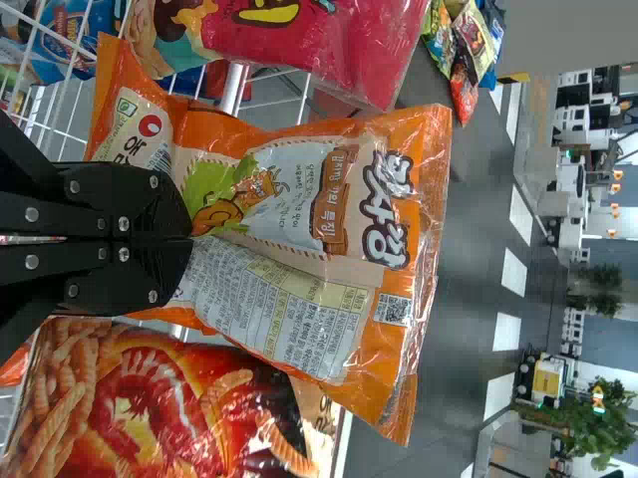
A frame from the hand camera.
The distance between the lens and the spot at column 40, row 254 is 10.2 cm.
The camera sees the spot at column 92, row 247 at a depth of 12.2 cm.
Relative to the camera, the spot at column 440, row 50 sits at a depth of 114.5 cm.
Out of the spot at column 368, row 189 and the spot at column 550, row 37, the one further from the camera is the spot at column 550, row 37.
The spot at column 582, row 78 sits 736.1 cm from the camera.
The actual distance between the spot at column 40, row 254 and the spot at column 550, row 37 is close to 231.4 cm.
